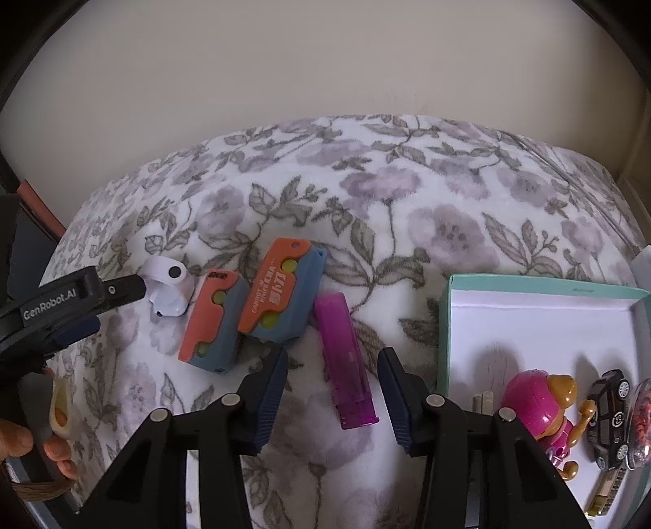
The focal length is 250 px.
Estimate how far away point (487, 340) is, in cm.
12.7
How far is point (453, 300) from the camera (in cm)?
13.7
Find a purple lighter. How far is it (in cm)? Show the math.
Pixel: (346, 362)
Edge pixels: (324, 365), (361, 355)
Size in the image = sqrt((361 - 324)^2 + (365 - 355)^2) = 38 px
True size ≈ 2.2 cm
Depth = focal length * true size / size in the image = 250 * 2.2 / 38 = 14.5 cm
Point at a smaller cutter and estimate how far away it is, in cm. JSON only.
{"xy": [214, 320], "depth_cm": 14.8}
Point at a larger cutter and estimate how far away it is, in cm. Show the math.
Pixel: (280, 288)
Edge pixels: (254, 279), (314, 300)
Size in the image = sqrt((314 - 254)^2 + (300 - 279)^2) = 64 px
True size ≈ 4.1 cm
Depth = focal length * true size / size in the image = 250 * 4.1 / 64 = 16.0 cm
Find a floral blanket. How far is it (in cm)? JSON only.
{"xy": [407, 195], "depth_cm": 19.2}
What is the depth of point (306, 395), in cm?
13.6
